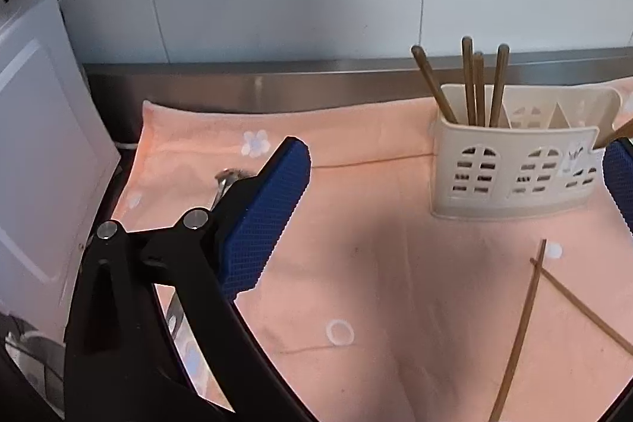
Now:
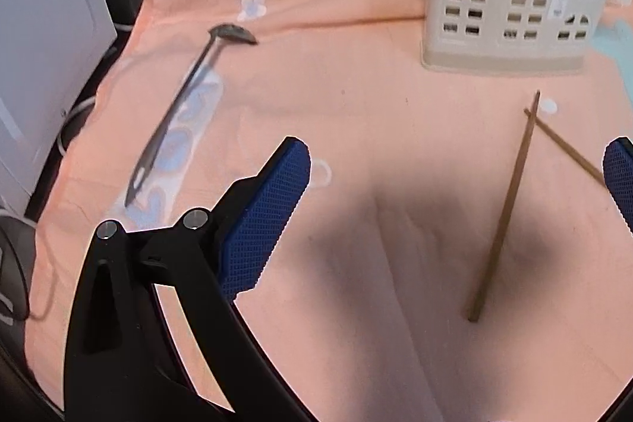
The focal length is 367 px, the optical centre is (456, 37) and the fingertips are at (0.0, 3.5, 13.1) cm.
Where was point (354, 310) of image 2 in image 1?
out of view
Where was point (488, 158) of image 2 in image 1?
[496, 312]
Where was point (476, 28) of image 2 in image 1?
[485, 188]
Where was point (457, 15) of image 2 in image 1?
[467, 179]
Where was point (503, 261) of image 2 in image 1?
[507, 405]
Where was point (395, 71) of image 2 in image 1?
[404, 221]
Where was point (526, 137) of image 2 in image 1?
[532, 288]
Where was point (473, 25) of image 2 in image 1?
[482, 186]
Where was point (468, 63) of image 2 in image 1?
[477, 214]
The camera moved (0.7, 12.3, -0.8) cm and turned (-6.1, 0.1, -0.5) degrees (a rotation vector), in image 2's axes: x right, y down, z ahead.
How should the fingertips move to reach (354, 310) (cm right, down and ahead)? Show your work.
In image 1: out of view, so can't triangulate
Depth by eye ≈ 17.8 cm
Right of the camera ≈ -6.5 cm
Down from the camera ≈ 17.3 cm
Offset = (right, down, depth) − fingertips = (-6.5, 17.3, 17.8) − (0.0, 3.5, 13.1) = (-6.5, 13.8, 4.7) cm
Is that point where the fingertips would close? no
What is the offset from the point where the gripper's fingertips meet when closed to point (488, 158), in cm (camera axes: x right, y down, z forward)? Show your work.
In image 1: (496, 312)
Lens distortion: too large to triangulate
Depth by eye ≈ 30.2 cm
Right of the camera ≈ 2.7 cm
Down from the camera ≈ 10.4 cm
Offset = (right, down, depth) − fingertips = (2.7, 10.4, 30.2) − (0.0, 3.5, 13.1) = (2.7, 6.9, 17.1) cm
Is that point where the fingertips would close? no
